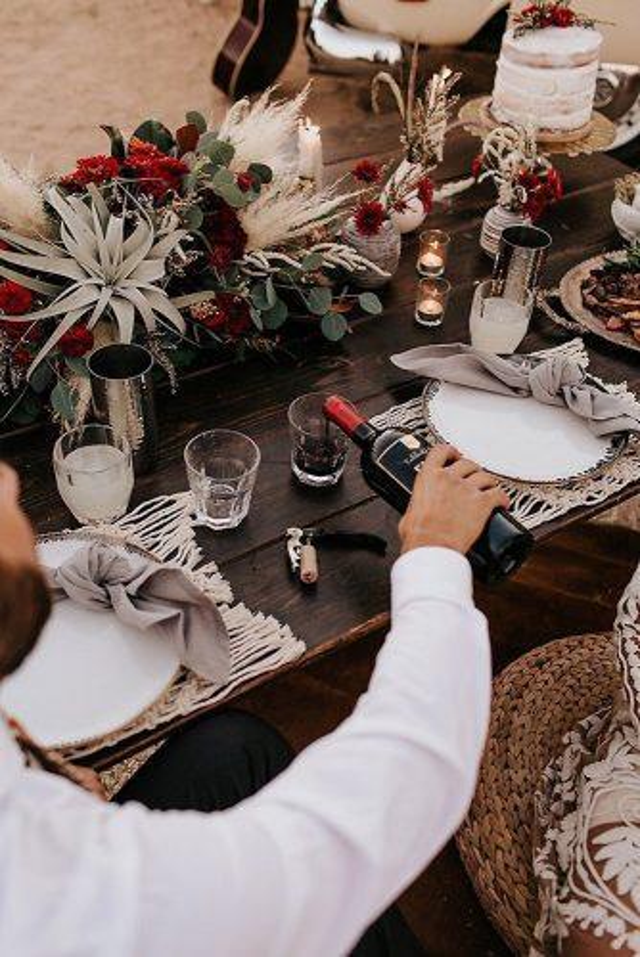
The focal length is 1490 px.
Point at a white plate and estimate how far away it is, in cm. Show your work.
Position in the image: (518, 435)
Edge pixels: (426, 408), (614, 458)
Size in pixels = sqrt((614 - 426)^2 + (458 - 408)^2) = 195 px
True size ≈ 25.0 cm
Distance = focal length * true size / size in pixels = 1490 * 25.0 / 195 = 191.0 cm
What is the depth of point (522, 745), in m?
1.99
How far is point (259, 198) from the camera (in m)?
2.04
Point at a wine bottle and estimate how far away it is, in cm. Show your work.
Position in the image: (399, 479)
Edge pixels: (324, 402), (520, 565)
Size in pixels = sqrt((520 - 324)^2 + (565 - 402)^2) = 255 px
True size ≈ 29.6 cm
Distance = focal length * true size / size in pixels = 1490 * 29.6 / 255 = 173.0 cm
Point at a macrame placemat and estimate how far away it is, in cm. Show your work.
Position in the image: (240, 621)
Edge pixels: (181, 492), (202, 707)
Size in pixels = sqrt((202 - 181)^2 + (707 - 492)^2) = 216 px
True size ≈ 24.5 cm
Distance = focal length * true size / size in pixels = 1490 * 24.5 / 216 = 169.0 cm
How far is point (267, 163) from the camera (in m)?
2.10
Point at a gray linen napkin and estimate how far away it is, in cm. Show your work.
Position in the image: (148, 603)
Edge pixels: (68, 559), (228, 649)
Size in pixels = sqrt((228 - 68)^2 + (649 - 559)^2) = 184 px
True size ≈ 20.2 cm
Distance = focal length * true size / size in pixels = 1490 * 20.2 / 184 = 163.6 cm
